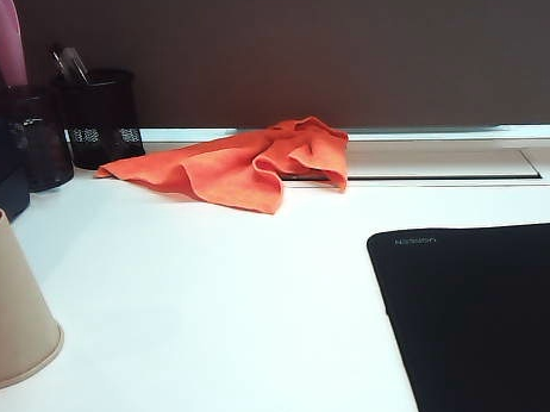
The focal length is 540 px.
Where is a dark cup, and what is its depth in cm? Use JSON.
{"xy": [27, 106], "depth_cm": 52.3}
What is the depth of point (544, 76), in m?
0.664
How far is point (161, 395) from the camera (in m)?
0.316
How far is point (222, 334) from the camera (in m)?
0.365
